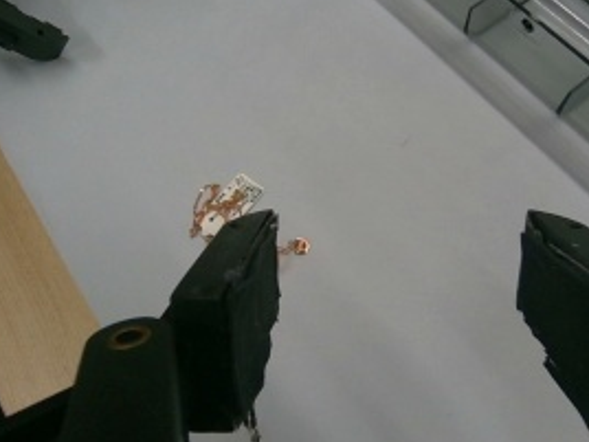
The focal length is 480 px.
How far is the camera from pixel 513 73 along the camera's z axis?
0.716 ft

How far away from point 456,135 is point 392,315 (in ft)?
0.292

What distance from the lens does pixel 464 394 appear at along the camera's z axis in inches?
6.97

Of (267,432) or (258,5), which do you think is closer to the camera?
(267,432)

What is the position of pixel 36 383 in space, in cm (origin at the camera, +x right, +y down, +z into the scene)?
(-11.0, 7.0, 22.1)

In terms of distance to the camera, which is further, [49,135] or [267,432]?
[49,135]

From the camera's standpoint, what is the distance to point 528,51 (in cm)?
19.4

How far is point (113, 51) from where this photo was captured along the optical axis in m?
0.257

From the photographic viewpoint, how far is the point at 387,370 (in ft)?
0.605

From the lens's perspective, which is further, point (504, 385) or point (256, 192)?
point (256, 192)

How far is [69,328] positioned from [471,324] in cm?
17.5

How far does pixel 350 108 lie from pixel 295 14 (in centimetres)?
6.5

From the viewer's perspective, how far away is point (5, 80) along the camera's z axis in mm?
257

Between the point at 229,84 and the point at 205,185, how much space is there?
0.055 meters

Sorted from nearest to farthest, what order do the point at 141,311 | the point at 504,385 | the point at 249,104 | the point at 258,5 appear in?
the point at 504,385, the point at 141,311, the point at 249,104, the point at 258,5

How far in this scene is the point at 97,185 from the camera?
0.230 meters

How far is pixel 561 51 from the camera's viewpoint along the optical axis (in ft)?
0.574

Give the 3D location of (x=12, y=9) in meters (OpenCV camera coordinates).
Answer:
(-0.126, -0.096, 0.234)

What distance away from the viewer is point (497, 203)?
20.0 centimetres

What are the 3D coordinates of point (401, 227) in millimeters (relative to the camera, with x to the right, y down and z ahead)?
(46, 3, 203)

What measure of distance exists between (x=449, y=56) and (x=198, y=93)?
4.92 inches

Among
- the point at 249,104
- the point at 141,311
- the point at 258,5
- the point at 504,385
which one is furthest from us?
the point at 258,5

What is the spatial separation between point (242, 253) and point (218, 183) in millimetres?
145
